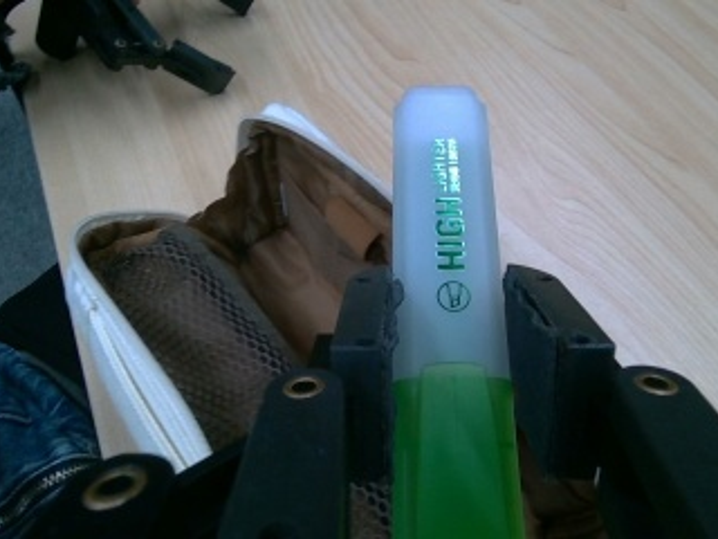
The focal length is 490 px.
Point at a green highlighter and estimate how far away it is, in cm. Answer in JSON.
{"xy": [456, 497], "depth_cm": 7.0}
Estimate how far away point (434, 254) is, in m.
0.09
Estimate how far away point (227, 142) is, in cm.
31.7
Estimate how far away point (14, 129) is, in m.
1.27
